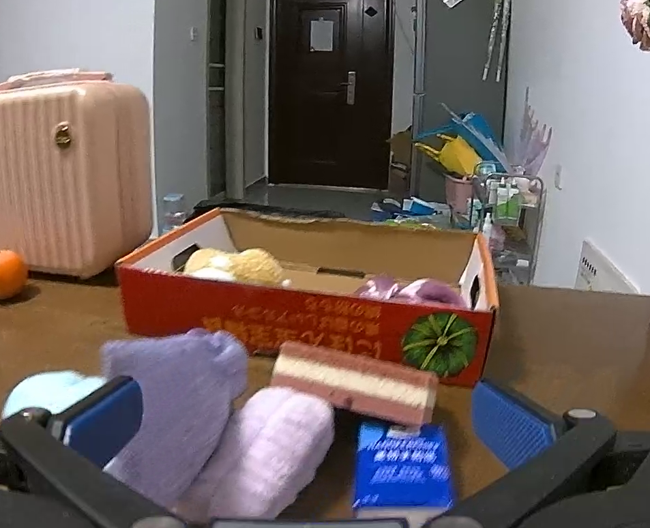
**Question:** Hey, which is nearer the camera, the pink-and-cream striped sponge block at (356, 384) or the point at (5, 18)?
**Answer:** the pink-and-cream striped sponge block at (356, 384)

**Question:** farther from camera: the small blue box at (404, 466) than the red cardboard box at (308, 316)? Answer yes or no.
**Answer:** no

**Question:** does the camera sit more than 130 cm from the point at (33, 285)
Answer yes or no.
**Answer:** no

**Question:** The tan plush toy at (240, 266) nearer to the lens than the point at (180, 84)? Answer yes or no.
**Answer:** yes

